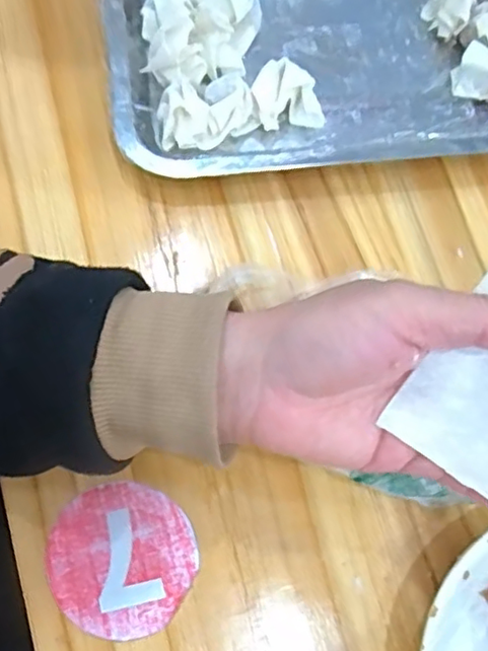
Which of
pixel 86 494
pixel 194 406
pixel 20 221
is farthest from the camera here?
pixel 20 221

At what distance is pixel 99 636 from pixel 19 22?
14.20 inches

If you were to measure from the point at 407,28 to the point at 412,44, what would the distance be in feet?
0.035

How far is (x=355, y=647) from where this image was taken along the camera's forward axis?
0.957 feet

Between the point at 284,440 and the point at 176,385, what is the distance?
0.048 meters

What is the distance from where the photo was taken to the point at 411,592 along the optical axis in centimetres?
30.5

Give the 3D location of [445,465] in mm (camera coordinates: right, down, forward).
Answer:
(78, 58, 254)

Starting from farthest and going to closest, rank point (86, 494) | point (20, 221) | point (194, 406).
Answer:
1. point (20, 221)
2. point (86, 494)
3. point (194, 406)

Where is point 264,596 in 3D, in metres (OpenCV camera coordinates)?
(0.009, 0.135, 0.296)

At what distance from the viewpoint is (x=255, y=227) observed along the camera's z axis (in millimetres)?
368

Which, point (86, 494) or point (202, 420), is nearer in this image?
point (202, 420)

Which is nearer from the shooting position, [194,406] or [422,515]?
[194,406]

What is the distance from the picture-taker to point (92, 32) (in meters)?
0.399

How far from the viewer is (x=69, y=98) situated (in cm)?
38.3

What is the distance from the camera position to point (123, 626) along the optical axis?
11.09 inches

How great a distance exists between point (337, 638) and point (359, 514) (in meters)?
0.061

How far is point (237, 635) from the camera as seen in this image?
28.8cm

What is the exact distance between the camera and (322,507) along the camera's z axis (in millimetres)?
315

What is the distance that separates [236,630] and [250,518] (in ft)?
0.178

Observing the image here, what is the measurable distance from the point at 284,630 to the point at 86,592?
0.098m

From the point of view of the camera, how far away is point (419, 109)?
400 mm

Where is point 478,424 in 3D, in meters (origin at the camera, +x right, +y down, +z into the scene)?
(0.089, 0.041, 0.253)
